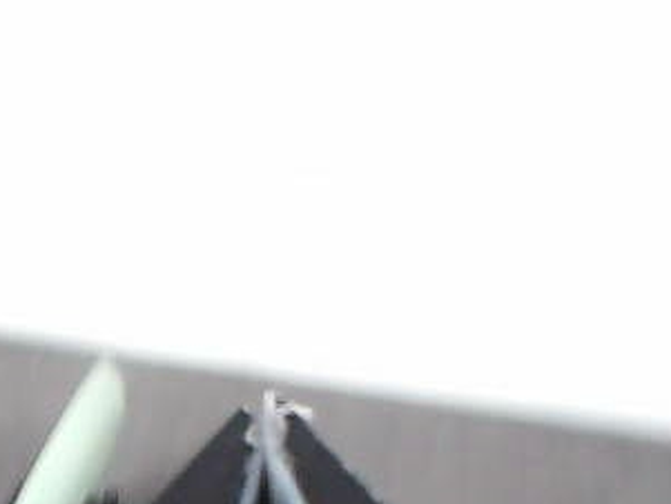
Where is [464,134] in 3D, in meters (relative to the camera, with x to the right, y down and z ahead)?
(0.107, -0.097, 0.839)

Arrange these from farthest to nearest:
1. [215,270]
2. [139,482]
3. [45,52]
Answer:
[215,270]
[45,52]
[139,482]

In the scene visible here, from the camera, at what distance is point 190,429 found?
0.857 meters

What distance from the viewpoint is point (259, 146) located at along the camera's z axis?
86.0 cm

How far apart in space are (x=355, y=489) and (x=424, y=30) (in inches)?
28.93

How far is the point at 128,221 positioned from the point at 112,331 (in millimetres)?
116

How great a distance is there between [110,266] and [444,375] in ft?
1.064

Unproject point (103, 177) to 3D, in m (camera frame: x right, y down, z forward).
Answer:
(-0.207, -0.067, 0.887)

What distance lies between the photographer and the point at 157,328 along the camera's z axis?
0.943 meters

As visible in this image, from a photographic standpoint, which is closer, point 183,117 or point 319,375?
point 183,117

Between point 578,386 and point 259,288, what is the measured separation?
0.299 m

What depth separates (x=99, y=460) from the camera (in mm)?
546

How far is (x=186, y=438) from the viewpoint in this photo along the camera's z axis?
33.21 inches

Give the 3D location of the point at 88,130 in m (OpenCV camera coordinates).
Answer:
(-0.218, -0.107, 0.871)

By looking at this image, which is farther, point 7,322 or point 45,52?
point 7,322

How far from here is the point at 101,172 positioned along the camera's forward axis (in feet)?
2.905

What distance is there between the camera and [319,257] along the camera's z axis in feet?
2.938

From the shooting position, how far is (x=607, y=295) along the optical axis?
88.1cm

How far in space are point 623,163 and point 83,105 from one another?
457 mm

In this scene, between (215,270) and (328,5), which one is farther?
(215,270)

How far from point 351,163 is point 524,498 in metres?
0.308

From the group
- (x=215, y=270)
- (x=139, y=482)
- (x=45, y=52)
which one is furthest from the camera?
(x=215, y=270)

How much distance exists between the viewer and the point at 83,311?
0.945 meters
